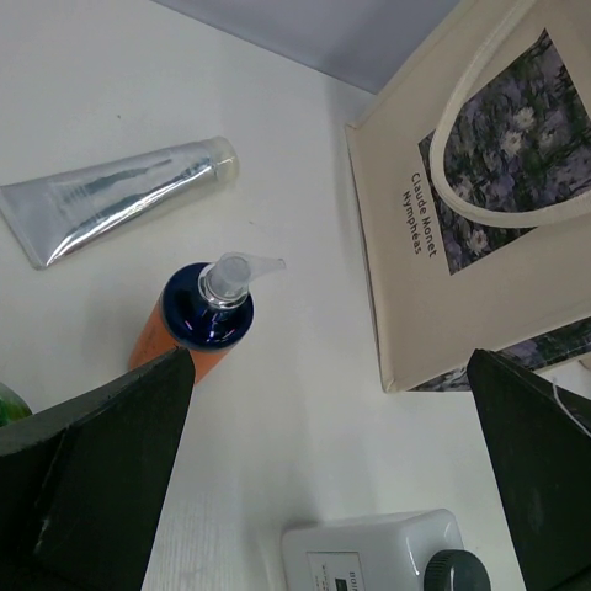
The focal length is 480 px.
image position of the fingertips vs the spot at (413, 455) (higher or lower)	higher
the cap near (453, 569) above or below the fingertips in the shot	below
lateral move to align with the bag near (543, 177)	right 17 cm
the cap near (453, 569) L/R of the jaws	right
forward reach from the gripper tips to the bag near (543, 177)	26 cm
